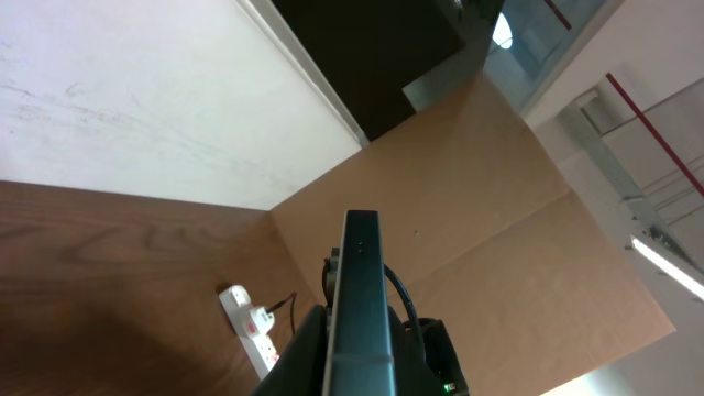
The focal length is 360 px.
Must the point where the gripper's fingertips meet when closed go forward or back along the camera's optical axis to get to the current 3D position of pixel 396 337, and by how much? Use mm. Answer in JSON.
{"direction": "back", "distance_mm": 22}

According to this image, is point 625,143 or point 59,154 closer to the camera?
point 59,154

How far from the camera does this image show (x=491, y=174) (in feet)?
3.209

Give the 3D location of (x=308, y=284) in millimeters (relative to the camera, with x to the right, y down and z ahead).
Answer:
(-140, 260, 1082)

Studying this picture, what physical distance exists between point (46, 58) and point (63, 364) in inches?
12.08

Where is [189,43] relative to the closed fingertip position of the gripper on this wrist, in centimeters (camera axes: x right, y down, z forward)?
(-18.3, -20.6, 29.9)

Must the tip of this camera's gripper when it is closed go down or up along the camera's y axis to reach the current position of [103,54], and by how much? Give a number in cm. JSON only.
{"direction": "up", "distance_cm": 17.6}

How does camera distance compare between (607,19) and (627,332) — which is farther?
(607,19)

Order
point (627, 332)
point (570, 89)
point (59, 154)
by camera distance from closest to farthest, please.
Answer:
1. point (59, 154)
2. point (627, 332)
3. point (570, 89)

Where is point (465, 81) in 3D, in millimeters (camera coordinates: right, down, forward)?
(315, -331, 1012)

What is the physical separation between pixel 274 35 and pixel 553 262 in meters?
0.869

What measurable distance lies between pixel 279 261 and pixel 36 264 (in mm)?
634

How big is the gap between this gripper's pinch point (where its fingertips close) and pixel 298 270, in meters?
1.025

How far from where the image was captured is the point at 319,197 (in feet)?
3.589

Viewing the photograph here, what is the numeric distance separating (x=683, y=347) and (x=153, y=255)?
3909 mm

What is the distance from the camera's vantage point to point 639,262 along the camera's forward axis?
2970 mm

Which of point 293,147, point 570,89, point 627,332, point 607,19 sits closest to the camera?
point 293,147

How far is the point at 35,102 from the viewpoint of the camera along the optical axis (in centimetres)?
35.7

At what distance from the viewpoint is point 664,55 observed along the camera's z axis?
2303 millimetres

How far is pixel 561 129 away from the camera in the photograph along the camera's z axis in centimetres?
318.2

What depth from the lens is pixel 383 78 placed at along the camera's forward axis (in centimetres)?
94.9

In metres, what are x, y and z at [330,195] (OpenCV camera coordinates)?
(-0.074, -0.009, 1.086)

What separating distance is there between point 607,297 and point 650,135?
2.718 metres

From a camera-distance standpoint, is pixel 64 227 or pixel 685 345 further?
pixel 685 345

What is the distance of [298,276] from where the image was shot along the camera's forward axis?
1.063 m

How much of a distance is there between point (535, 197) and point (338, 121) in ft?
1.851

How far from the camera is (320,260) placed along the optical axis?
107.9 centimetres
